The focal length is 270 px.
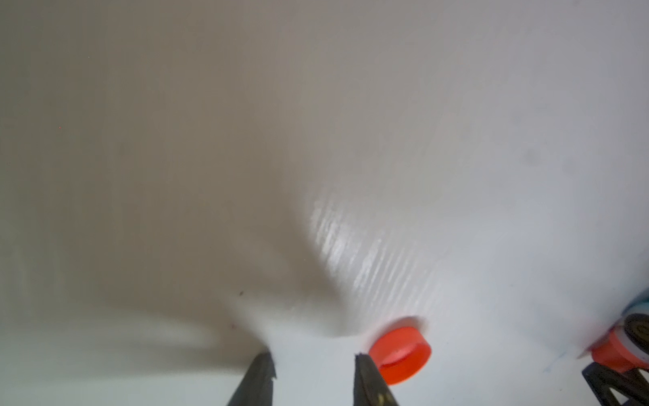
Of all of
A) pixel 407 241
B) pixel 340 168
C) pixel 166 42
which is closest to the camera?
pixel 166 42

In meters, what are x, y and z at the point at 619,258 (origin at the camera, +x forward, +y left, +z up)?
(0.145, -0.152, -0.027)

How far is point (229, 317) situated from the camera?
7.7 cm

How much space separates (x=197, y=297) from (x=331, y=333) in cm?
5.0

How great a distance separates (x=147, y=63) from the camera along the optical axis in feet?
0.146

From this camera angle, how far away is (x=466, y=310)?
0.390 ft

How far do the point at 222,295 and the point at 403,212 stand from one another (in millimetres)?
56

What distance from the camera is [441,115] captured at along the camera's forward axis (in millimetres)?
67

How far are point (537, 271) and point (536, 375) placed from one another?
0.133 metres

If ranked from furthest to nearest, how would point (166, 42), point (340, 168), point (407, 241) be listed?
point (407, 241) > point (340, 168) > point (166, 42)

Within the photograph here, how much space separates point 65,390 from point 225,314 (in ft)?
0.153

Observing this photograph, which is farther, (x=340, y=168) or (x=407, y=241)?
(x=407, y=241)

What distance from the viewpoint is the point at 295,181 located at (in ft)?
0.209

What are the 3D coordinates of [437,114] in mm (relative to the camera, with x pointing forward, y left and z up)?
(67, -27, 20)

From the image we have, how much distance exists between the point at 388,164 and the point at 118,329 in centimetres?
8.0

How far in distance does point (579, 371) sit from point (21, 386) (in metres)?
0.350

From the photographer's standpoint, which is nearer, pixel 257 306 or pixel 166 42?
pixel 166 42

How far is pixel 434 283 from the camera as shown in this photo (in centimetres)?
10.2

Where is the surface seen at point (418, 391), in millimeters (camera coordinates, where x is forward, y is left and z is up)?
(145, -51, -96)

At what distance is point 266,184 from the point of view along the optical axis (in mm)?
61

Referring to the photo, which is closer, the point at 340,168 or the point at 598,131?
the point at 340,168

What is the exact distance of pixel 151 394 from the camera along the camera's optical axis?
3.17 inches

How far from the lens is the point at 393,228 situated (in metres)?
0.081
